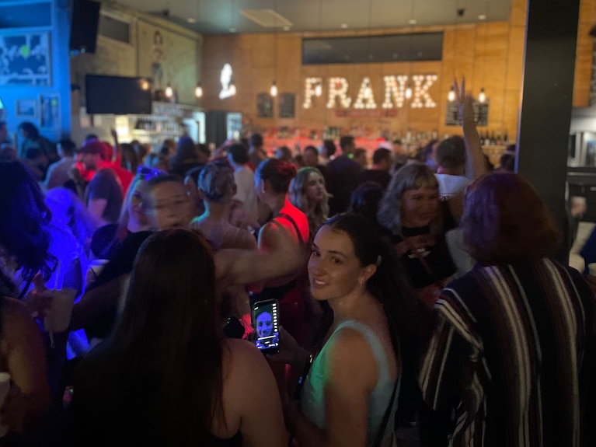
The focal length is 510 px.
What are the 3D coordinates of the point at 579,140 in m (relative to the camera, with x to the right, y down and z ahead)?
(5.47, -1.62, 9.72)

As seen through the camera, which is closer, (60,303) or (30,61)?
(60,303)

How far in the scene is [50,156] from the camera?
7.13 metres

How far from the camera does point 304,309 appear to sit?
2.67 meters

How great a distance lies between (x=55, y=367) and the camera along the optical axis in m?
1.92

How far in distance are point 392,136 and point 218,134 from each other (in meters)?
4.10

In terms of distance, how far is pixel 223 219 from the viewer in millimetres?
2677

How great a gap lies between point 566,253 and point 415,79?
8.79 m

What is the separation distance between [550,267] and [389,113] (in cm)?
1017

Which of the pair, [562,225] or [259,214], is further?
[259,214]

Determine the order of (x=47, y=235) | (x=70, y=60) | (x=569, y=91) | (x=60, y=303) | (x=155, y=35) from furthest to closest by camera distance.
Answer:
(x=155, y=35), (x=70, y=60), (x=569, y=91), (x=47, y=235), (x=60, y=303)

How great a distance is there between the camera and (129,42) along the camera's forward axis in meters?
9.86

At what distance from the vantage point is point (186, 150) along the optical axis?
5.27m

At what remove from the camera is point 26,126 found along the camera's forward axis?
7327mm

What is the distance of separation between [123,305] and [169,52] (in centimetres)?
1098

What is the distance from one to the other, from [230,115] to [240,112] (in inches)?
10.4

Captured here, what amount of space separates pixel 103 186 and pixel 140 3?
6.64m

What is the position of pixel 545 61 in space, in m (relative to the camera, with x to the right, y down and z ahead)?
(1.28, -0.84, 2.60)

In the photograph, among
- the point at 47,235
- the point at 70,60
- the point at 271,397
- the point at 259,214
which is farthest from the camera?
the point at 70,60

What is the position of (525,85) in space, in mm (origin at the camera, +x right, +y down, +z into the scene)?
(1191, -723, 2622)

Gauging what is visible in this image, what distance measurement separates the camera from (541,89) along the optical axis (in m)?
2.61

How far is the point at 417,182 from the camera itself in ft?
7.91

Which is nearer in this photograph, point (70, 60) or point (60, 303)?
point (60, 303)
